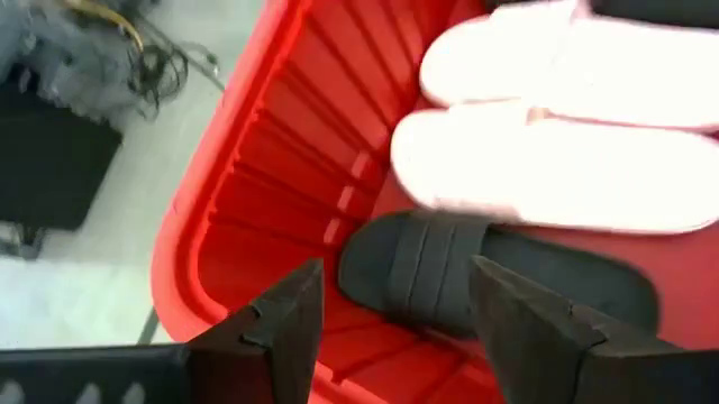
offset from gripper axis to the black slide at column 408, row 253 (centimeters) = right 2.6 / down 7.9
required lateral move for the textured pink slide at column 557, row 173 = right
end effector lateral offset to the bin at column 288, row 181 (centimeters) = left 6.1
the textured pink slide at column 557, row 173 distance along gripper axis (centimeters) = 17.6
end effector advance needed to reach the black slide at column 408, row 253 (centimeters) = 16.2
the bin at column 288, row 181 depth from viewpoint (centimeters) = 24.6
